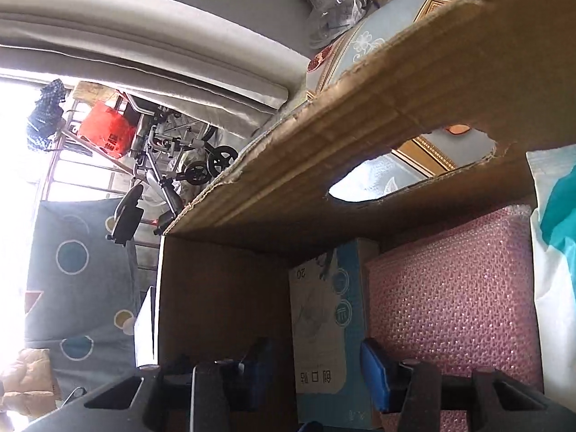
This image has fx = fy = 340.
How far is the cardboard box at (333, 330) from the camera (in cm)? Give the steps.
Physical size ≈ 10.9 cm
Edges: (333, 248), (335, 426)
Apparent size = √((335 - 333)² + (426 - 248)²) = 178 px
Depth = focal length · physical size / apparent size = 340 · 10.9 / 178 = 20.8 cm
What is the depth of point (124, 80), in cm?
102.1
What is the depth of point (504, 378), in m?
0.080
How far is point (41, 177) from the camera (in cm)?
164.2
